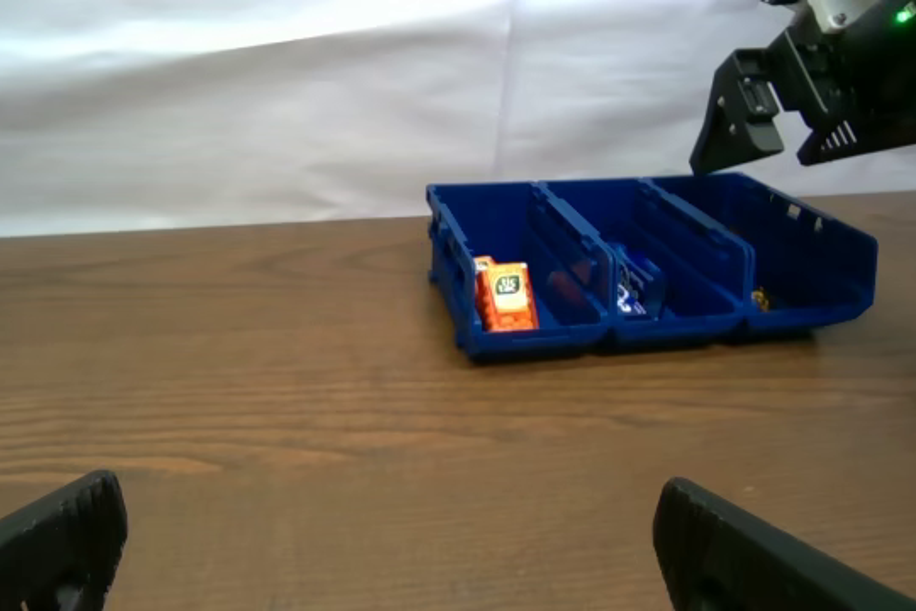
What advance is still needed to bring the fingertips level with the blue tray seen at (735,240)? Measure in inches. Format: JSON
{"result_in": 12.1}
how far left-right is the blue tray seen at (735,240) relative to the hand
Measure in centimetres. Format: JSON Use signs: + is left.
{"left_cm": -23.1}
